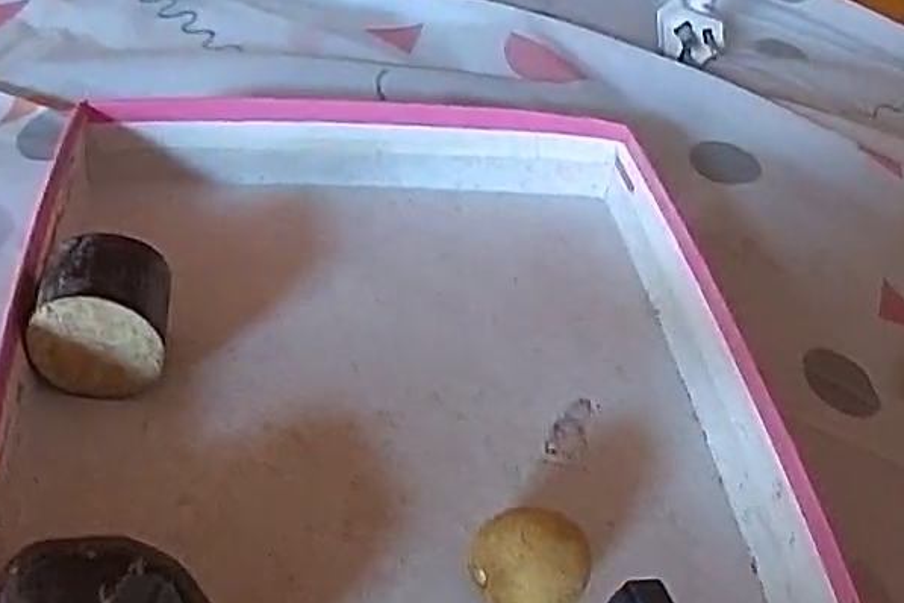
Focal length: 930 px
Would it be wrong to say the cut dark cylinder at [97, 324] is in the left half of the picture? no
Suppose the cut dark cylinder at [97, 324] stays put and the small pale round fruit at [527, 556] gets nudged toward it. Seen from the camera, does the small pale round fruit at [527, 556] slide right or left? left
Sorting by position in the frame with the lowest in the image listed first, which of the small pale round fruit at [527, 556] or the cut dark cylinder at [97, 324] comes first? the small pale round fruit
